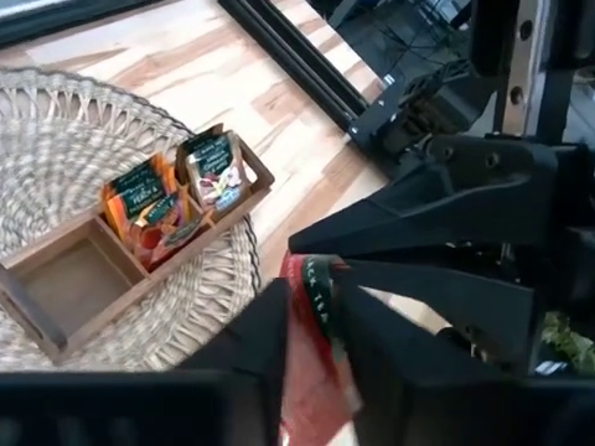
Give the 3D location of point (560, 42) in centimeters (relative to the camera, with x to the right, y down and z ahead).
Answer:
(8.2, -5.7, 13.0)

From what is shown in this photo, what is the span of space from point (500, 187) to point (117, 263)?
0.30 m

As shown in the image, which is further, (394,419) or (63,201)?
(63,201)

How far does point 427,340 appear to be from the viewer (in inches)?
2.76

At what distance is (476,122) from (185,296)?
0.40 m

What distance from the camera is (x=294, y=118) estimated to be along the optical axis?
570mm

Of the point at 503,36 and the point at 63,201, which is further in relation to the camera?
the point at 63,201

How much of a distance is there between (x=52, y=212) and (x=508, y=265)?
348 mm

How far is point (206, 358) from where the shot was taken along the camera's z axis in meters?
0.06

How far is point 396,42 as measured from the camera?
2531mm

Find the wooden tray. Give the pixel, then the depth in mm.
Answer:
(118, 268), 332 mm

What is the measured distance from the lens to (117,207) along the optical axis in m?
0.30

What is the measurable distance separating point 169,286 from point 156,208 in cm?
8.1

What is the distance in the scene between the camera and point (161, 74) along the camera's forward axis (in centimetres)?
47.6

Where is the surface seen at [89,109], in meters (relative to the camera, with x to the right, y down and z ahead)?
(-0.213, -0.117, 0.400)

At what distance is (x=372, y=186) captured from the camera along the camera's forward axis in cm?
59.2

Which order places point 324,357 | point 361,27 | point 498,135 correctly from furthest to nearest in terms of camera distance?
1. point 361,27
2. point 498,135
3. point 324,357

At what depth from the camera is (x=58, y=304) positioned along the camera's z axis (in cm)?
30.2
